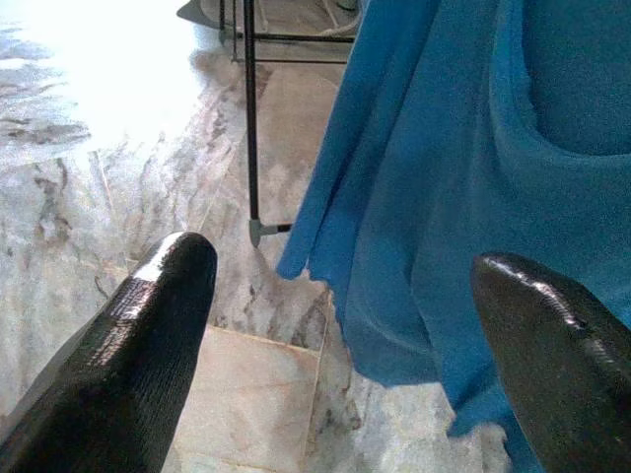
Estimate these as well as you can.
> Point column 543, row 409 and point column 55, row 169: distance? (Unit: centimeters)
roughly 101.8 cm
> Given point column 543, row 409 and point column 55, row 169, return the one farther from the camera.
point column 55, row 169
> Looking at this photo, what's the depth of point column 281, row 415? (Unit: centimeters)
roughly 65.9 cm
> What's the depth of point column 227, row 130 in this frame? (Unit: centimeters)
roughly 101.2 cm
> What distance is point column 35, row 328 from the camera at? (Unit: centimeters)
roughly 67.1 cm
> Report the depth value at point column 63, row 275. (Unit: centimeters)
roughly 73.3 cm
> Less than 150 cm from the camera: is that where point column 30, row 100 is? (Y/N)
Y
